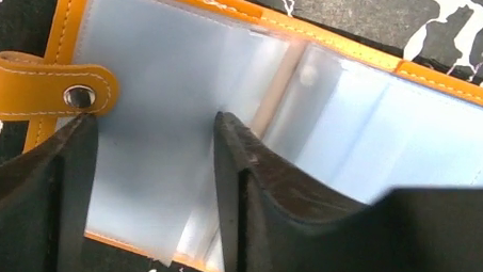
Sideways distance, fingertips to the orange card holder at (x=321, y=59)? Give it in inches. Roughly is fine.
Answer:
2 in to the right
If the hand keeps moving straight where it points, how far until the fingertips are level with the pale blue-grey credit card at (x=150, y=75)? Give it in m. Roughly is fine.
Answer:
0.01 m
